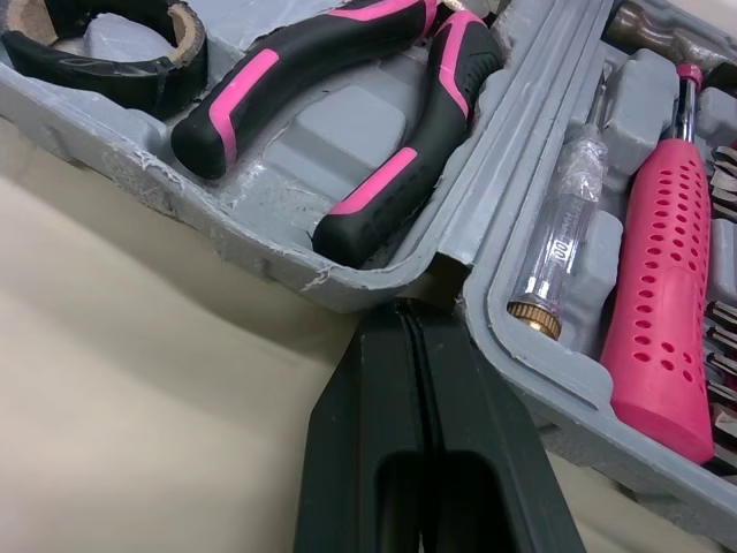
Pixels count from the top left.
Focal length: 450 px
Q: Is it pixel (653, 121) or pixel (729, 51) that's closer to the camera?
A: That would be pixel (653, 121).
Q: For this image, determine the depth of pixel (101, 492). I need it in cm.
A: Estimated at 7.6 centimetres.
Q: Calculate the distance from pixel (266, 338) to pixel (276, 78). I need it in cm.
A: Somewhere around 6.0 centimetres.
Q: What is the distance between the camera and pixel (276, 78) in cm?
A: It's roughly 10.5 centimetres from the lens.
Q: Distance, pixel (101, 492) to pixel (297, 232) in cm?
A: About 6.1 centimetres.
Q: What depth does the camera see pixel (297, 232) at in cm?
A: It's about 10.3 centimetres away.
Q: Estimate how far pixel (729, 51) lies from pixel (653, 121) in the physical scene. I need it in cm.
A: I'd say 8.4 centimetres.
